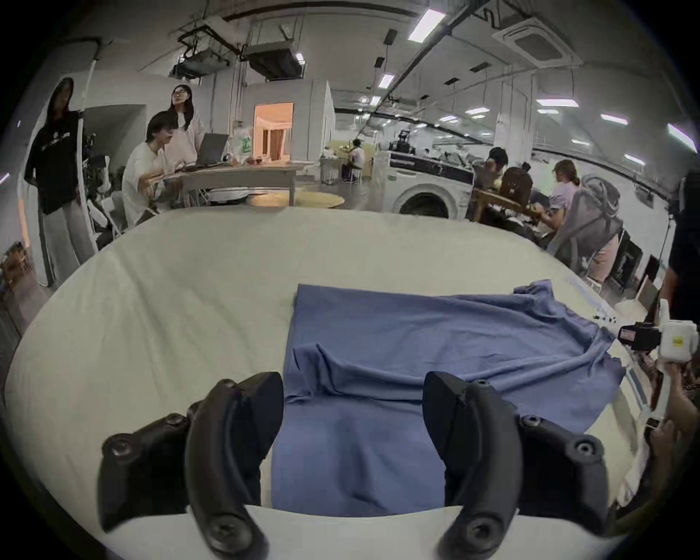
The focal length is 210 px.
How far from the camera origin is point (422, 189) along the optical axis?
1.116m

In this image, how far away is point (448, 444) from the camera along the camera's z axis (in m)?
0.066

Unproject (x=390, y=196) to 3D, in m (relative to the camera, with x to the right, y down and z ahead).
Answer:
(0.235, -0.496, 1.143)

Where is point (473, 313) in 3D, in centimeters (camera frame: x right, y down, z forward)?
(19.8, 5.3, 29.4)

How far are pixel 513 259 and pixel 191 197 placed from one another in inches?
70.64

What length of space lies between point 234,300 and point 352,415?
0.235 meters

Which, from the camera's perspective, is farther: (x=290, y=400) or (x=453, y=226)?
(x=453, y=226)

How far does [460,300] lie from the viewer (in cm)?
30.7

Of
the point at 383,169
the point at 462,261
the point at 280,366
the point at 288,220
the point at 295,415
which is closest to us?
the point at 295,415

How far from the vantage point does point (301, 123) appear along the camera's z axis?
174.40 inches

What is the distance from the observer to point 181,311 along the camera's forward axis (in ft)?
0.801

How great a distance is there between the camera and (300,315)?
10.49 inches

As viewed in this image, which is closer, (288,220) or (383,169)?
(288,220)

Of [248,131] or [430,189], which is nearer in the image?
[248,131]

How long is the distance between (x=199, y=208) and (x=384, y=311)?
95.1 cm

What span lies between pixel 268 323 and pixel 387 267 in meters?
0.269

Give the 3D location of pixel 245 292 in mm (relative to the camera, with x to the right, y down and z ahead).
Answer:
(-166, 20, 305)

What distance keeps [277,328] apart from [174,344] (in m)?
0.146

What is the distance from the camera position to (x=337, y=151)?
5.513 metres

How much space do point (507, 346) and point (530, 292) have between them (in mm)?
179

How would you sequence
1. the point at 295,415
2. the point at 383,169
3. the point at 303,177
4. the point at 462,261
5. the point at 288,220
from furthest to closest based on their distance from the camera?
the point at 303,177 → the point at 383,169 → the point at 288,220 → the point at 462,261 → the point at 295,415

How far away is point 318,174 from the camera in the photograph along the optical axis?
528.9 cm

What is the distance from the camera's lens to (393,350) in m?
0.235
